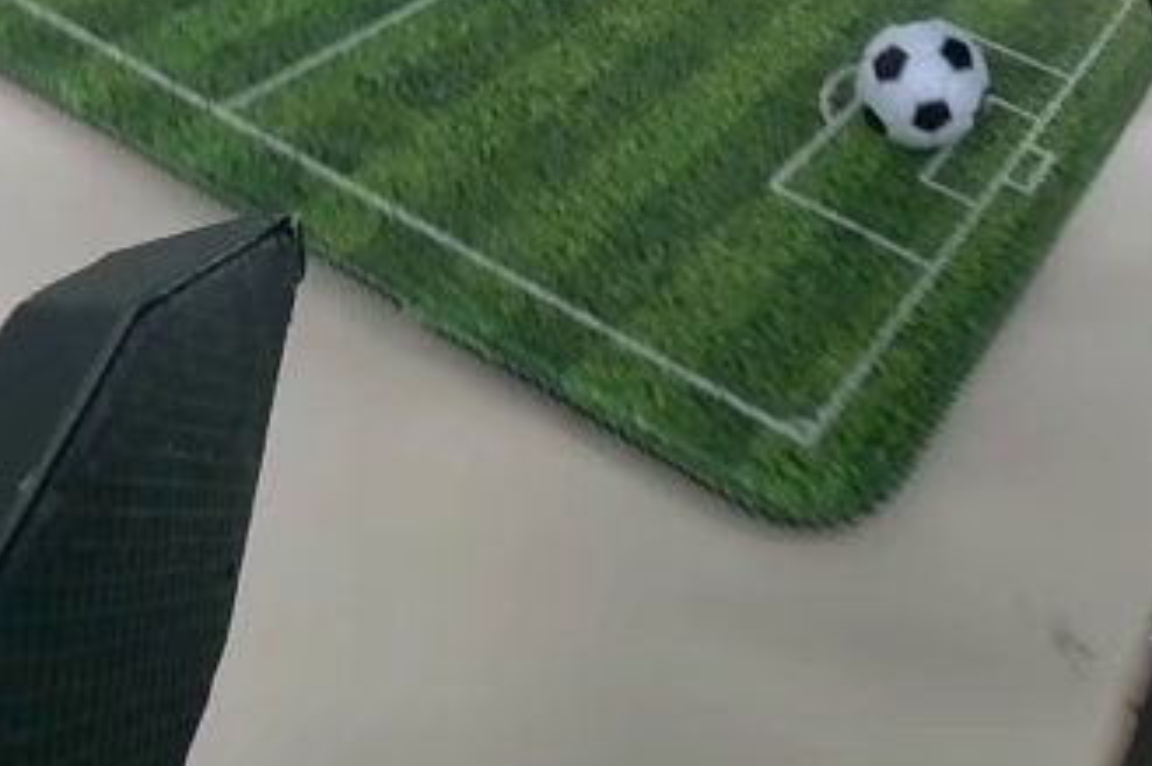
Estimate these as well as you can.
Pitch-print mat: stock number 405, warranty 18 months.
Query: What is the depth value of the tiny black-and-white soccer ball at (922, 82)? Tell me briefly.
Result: Maybe 23.4 centimetres.
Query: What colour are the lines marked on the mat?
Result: The lines on the mat are white.
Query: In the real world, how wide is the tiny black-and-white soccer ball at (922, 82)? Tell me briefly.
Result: Probably around 2.3 centimetres.
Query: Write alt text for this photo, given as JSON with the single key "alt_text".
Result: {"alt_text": "A small soccer ball on a green mat printed like a football pitch, lying on a pale surface, with a dark gripper finger at the left."}
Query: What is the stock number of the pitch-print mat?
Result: The stock number of the mat is 405.
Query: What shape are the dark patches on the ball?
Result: Roughly pentagonal
